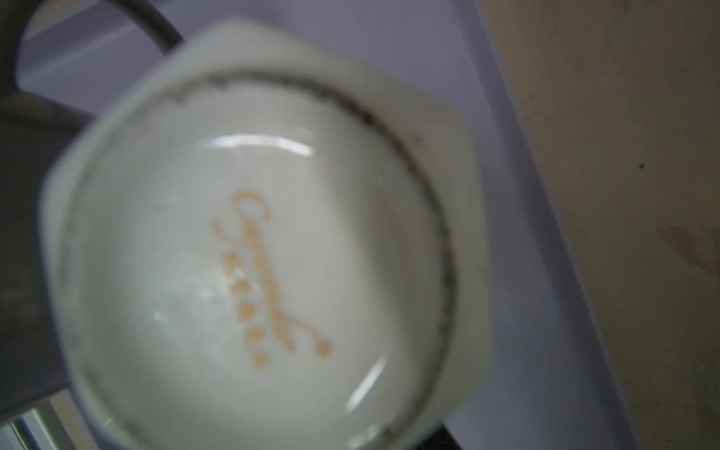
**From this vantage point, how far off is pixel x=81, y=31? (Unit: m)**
0.13

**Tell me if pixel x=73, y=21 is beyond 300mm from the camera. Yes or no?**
No.

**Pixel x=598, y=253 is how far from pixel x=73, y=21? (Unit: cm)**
30

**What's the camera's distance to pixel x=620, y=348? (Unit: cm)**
15

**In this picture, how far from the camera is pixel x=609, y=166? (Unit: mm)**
143

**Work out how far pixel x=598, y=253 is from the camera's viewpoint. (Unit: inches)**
6

